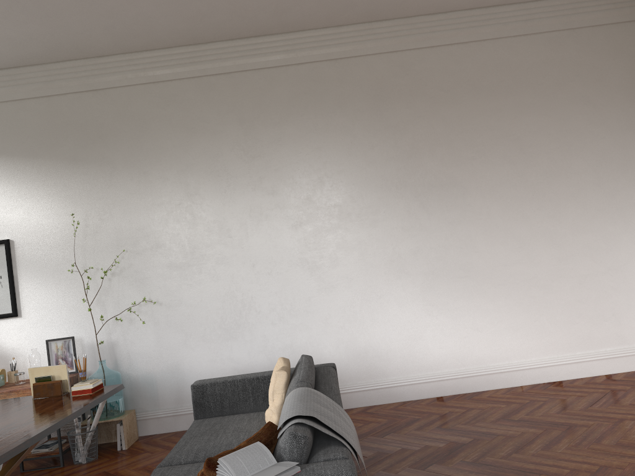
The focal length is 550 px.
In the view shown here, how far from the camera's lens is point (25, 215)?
18.9 ft

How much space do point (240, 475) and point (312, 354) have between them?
351 cm

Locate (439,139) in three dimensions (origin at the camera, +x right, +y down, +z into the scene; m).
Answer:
(1.29, -1.17, 5.80)

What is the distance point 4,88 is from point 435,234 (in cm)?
478

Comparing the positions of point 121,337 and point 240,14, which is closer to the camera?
point 240,14

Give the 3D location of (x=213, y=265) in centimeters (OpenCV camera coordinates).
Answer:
(-109, 16, 575)

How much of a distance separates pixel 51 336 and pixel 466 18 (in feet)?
18.0

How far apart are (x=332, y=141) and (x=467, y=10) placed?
6.54 feet

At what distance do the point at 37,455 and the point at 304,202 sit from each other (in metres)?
3.45

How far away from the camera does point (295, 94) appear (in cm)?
582

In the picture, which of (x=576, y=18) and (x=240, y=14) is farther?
(x=576, y=18)

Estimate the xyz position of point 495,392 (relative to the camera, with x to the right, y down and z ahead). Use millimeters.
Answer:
(1803, 1442, 5580)

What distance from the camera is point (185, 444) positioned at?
383 centimetres

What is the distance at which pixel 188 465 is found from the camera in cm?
335

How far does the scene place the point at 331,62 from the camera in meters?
5.83

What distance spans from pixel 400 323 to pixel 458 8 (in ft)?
11.0

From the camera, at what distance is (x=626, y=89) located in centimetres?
582

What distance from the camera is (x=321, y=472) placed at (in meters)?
2.24

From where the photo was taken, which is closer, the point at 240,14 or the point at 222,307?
the point at 240,14

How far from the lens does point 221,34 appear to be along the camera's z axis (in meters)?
5.66

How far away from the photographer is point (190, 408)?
5.69 metres
